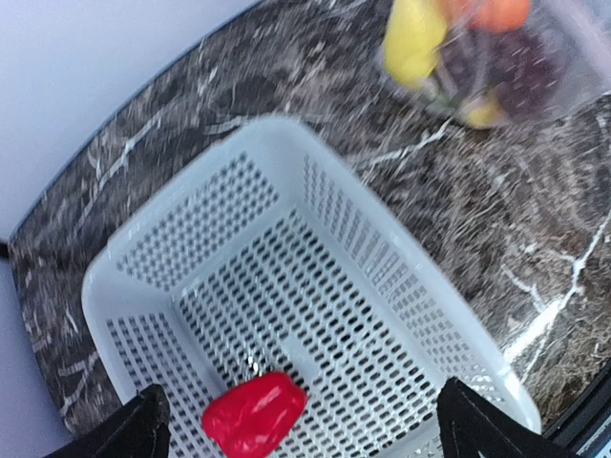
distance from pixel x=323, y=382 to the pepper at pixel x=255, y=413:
3.1 in
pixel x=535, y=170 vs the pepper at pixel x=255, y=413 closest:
The pepper at pixel x=255, y=413
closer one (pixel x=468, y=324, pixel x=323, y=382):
Pixel x=468, y=324
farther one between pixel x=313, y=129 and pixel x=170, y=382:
Pixel x=313, y=129
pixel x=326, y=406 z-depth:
11.3 in
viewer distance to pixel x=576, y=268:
10.3 in
